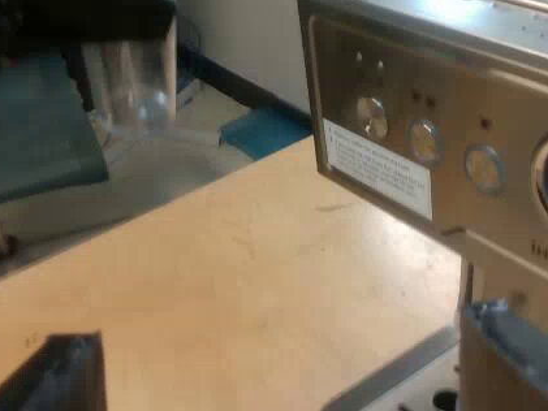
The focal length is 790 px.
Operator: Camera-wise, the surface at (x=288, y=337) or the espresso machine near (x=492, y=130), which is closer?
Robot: the espresso machine near (x=492, y=130)
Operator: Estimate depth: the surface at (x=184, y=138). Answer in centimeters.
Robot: The surface at (x=184, y=138) sits about 250.3 centimeters away.
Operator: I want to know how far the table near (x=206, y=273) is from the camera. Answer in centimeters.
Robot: Maybe 70.2 centimeters.
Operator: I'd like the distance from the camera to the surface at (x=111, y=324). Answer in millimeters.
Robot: Looks like 662 millimeters.
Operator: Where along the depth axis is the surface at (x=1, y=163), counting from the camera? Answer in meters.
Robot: Its depth is about 1.470 meters.
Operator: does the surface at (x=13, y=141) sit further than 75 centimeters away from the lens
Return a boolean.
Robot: True
